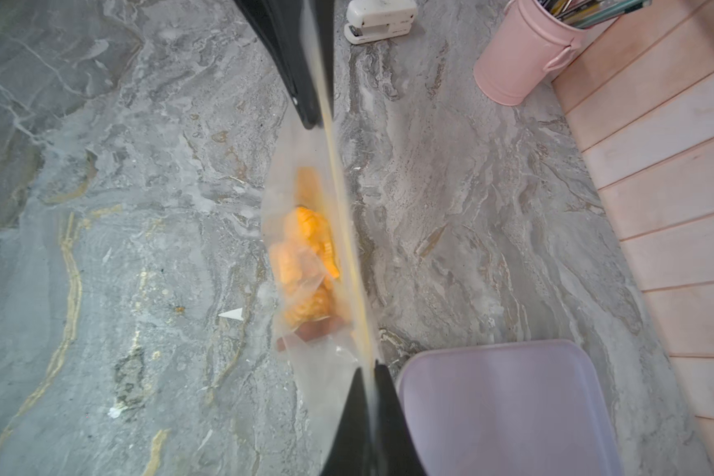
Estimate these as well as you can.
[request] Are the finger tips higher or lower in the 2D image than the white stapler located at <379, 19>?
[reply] lower
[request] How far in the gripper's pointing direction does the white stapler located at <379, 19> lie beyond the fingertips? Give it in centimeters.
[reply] 38.4
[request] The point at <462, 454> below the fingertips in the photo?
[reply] yes
